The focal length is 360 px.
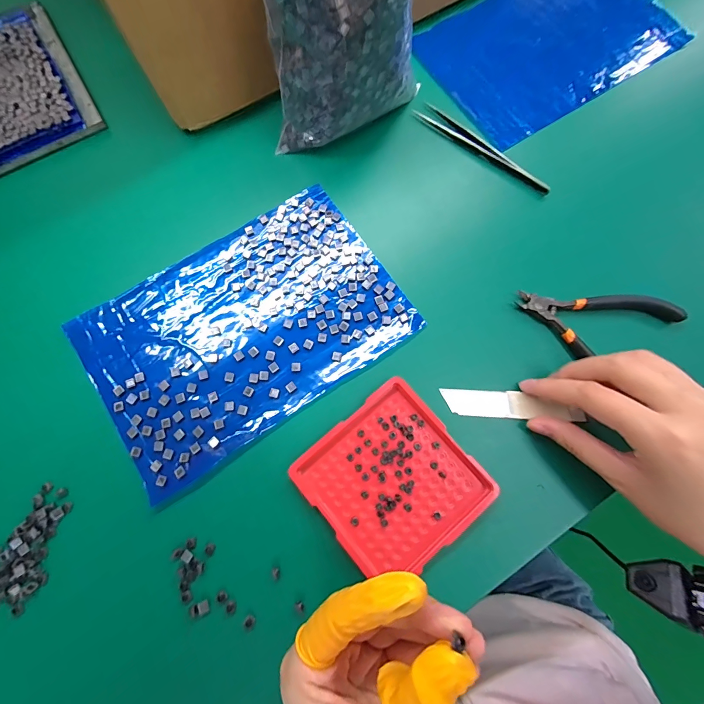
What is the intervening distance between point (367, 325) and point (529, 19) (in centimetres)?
35.6

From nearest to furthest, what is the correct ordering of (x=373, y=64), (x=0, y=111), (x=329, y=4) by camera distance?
(x=329, y=4), (x=373, y=64), (x=0, y=111)

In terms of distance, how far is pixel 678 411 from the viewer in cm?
19.5

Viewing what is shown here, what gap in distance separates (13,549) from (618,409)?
0.380 metres

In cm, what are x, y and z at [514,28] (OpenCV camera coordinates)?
(15.6, -31.5, 35.3)

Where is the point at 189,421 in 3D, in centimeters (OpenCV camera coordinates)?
(-11.6, 4.9, 24.5)

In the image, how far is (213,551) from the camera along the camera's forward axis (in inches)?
9.00

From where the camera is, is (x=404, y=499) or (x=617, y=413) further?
(x=404, y=499)

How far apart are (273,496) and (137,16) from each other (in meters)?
0.323

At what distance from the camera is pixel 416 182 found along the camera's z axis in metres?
0.331

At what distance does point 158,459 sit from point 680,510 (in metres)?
0.309

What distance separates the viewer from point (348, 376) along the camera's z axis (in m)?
0.256

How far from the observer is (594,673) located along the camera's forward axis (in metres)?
0.321

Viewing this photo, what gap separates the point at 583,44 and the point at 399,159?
20.1 centimetres

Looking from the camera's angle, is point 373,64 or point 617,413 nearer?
point 617,413

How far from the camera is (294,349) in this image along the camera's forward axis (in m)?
0.260

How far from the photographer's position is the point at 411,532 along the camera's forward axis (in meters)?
0.237

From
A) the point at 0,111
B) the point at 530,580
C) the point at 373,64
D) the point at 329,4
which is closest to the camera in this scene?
the point at 329,4

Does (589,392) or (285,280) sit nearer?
(589,392)

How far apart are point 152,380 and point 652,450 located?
1.007 ft

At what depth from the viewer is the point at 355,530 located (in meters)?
0.234

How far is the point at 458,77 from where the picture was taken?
330mm

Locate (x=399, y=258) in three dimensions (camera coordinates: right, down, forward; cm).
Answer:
(4.4, -9.1, 34.9)
